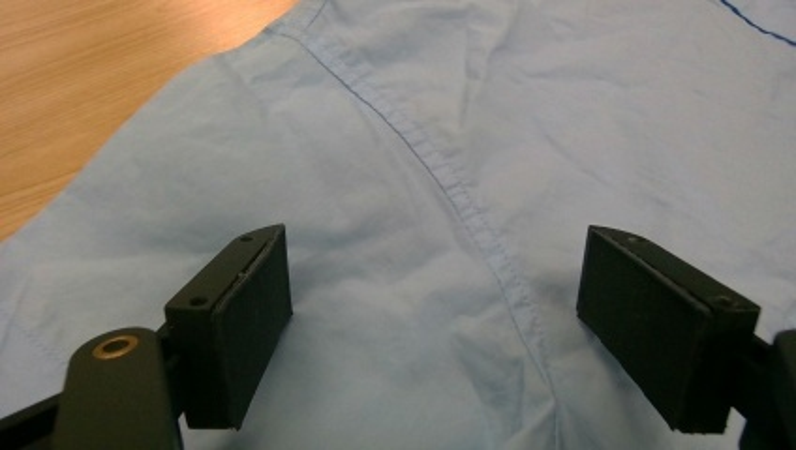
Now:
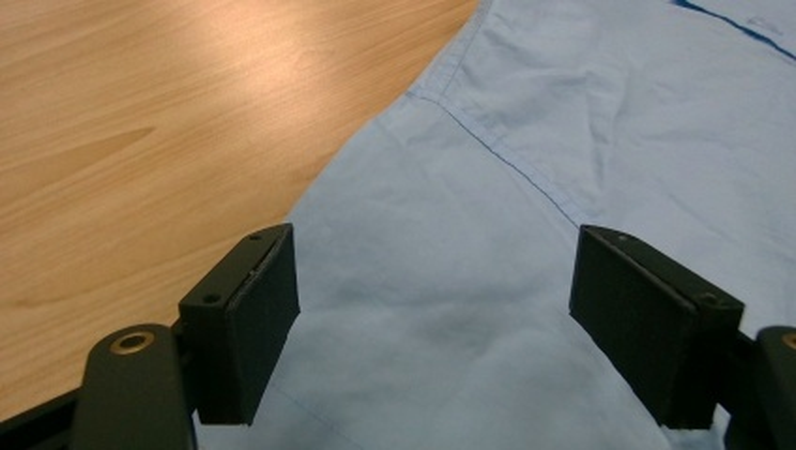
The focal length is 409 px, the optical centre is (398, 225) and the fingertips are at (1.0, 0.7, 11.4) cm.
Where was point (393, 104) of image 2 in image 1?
[245, 41]
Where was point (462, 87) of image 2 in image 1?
[329, 23]
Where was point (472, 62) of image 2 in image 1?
out of view
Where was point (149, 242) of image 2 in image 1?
out of view
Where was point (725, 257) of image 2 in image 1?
[593, 200]
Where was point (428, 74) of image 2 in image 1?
[296, 9]
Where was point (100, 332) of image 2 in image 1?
out of view
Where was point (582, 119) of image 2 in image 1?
[458, 55]
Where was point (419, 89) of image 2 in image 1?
[281, 25]
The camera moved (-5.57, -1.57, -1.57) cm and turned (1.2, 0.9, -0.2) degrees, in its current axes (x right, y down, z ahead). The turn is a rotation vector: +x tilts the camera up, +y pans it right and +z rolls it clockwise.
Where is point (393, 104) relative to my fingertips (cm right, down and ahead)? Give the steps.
In image 1: (245, 41)
Lens distortion: small
Without the rotation = (245, 41) rotated by (-1.2, -0.9, 0.2) degrees = (240, 50)
Shift in x = 240 − 393 = -153 px
Pixels from centre = 240 − 398 = -158 px
Depth = (focal length × move right − pixels from centre × move ahead) ÷ shift = (409 × (-5.57) − (-158) × (-1.57)) ÷ (-153) = (-2278.13 − 248.06) ÷ (-153) = -2526.19 ÷ (-153) = 16.5 cm
Right of the camera = (x − centre x) × depth ÷ focal length = (393 − 398) × 16.5 ÷ 409 = -0.2 cm
Down from the camera = (y − centre y) × depth ÷ focal length = (104 − 225) × 16.5 ÷ 409 = -4.9 cm
Offset = (right, down, depth) − fingertips = (-0.2, -4.9, 16.5) − (1.0, 0.7, 11.4) = (-1.2, -5.6, 5.1) cm
Is that point where the fingertips would close? no
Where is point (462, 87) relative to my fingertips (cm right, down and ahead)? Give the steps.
In image 1: (329, 23)
Lens distortion: small
Without the rotation = (329, 23) rotated by (-1.2, -0.9, 0.2) degrees = (324, 33)
Shift in x = 324 − 462 = -138 px
Pixels from centre = 324 − 398 = -74 px
Depth = (focal length × move right − pixels from centre × move ahead) ÷ shift = (409 × (-5.57) − (-74) × (-1.57)) ÷ (-138) = (-2278.13 − 116.18) ÷ (-138) = -2394.31 ÷ (-138) = 17.4 cm
Right of the camera = (x − centre x) × depth ÷ focal length = (462 − 398) × 17.4 ÷ 409 = 2.7 cm
Down from the camera = (y − centre y) × depth ÷ focal length = (87 − 225) × 17.4 ÷ 409 = -5.9 cm
Offset = (right, down, depth) − fingertips = (2.7, -5.9, 17.4) − (1.0, 0.7, 11.4) = (1.7, -6.6, 6.0) cm
Is that point where the fingertips would close? no
